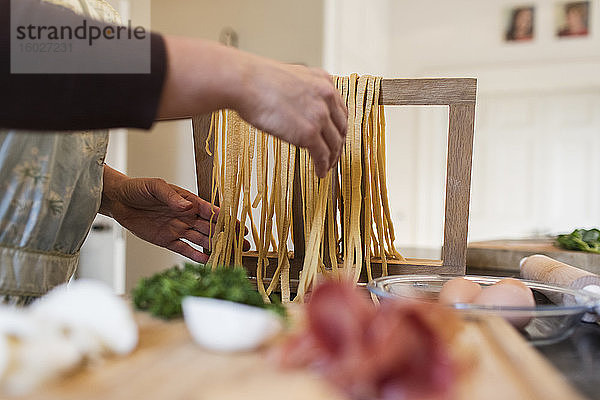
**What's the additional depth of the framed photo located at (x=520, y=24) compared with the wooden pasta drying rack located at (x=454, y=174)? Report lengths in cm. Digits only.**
308.8

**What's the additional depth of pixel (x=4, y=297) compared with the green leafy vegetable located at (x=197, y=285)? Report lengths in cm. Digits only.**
13.1

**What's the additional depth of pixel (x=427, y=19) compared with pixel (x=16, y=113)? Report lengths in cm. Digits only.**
369.6

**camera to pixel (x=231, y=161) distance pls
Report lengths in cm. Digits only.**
117.7

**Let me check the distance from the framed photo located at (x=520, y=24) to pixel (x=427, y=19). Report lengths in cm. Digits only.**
48.7

